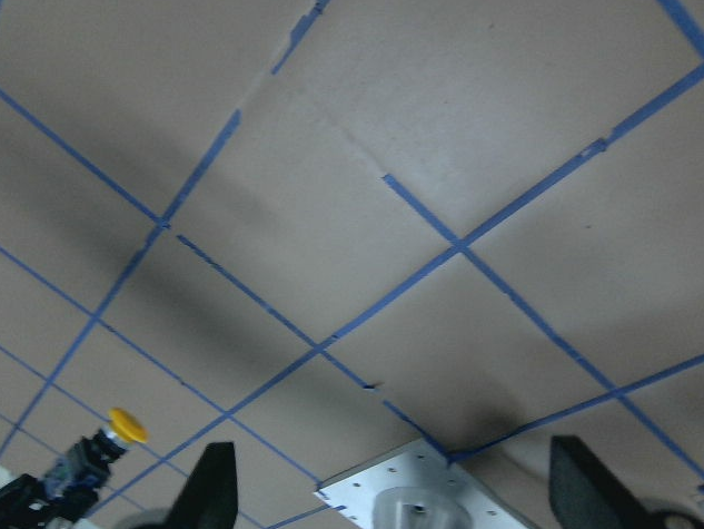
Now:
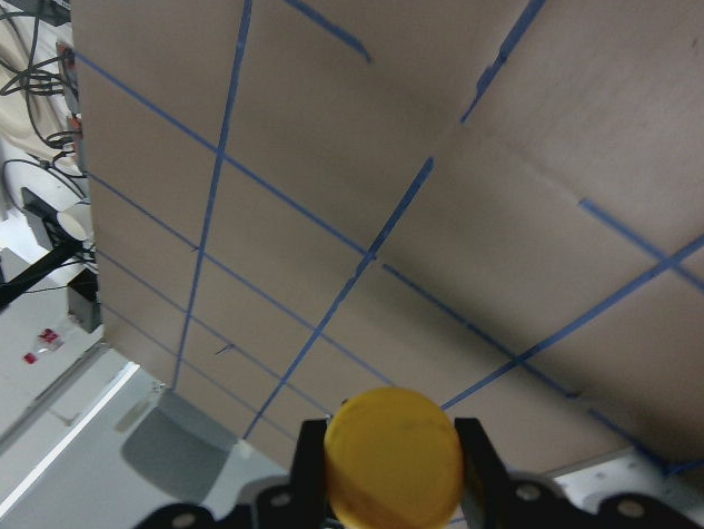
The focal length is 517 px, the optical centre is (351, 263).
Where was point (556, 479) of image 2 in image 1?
[348, 479]
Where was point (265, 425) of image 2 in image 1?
[24, 440]
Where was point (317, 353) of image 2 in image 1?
[94, 345]
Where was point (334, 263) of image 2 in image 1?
[119, 232]
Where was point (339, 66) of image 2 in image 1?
out of view
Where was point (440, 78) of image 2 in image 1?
[253, 19]
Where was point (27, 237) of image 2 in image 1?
out of view
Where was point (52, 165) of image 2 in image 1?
out of view
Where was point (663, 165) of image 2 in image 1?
[460, 144]
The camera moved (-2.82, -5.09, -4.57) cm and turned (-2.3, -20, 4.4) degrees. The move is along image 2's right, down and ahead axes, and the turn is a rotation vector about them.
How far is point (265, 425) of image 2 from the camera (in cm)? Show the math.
Same point in image 1: (24, 440)
Lens distortion: small
With the camera's turn undone = (24, 440) rotated by (2.3, 20, -4.4) degrees = (251, 410)
Shift in y = 410 − 425 = -15 px
Pixels from centre = 410 − 263 = 147 px
Depth = (focal length × move down − pixels from centre × move ahead) ÷ shift = (517 × (-5.09) − 147 × (-4.57)) ÷ (-15) = (-2631.53 − (-671.79)) ÷ (-15) = -1959.74 ÷ (-15) = 130.6 cm
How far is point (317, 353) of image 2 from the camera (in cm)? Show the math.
Same point in image 1: (94, 345)
Lens distortion: small
With the camera's turn undone = (94, 345) rotated by (2.3, 20, -4.4) degrees = (299, 328)
Shift in y = 328 − 353 = -25 px
Pixels from centre = 328 − 263 = 65 px
Depth = (focal length × move down − pixels from centre × move ahead) ÷ shift = (517 × (-5.09) − 65 × (-4.57)) ÷ (-25) = (-2631.53 − (-297.05)) ÷ (-25) = -2334.48 ÷ (-25) = 93.4 cm
